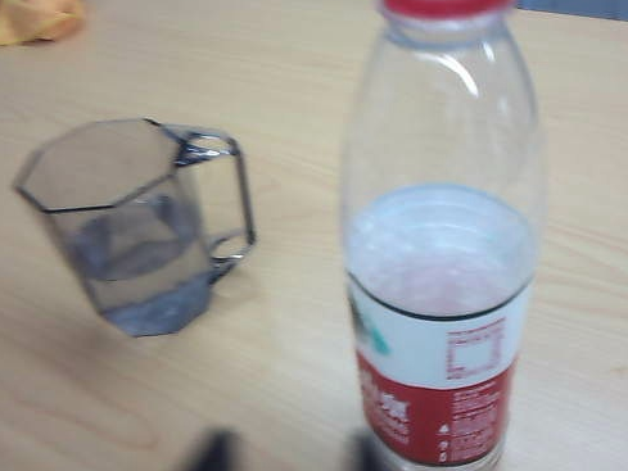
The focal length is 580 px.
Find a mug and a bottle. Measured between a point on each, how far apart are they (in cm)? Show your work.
Mug: at (138, 227), depth ≈ 27.7 cm
Bottle: at (441, 265), depth ≈ 16.7 cm
Gap in the image plane ≈ 12.7 cm
Depth gap = 27.7 - 16.7 = 11.0 cm
Straight-line distance = √(gap in the image plane² + depth gap²) = √(12.7² + 11.0²) = 16.8 cm
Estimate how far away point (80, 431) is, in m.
0.30
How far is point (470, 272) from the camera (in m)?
0.17
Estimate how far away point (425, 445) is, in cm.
22.4
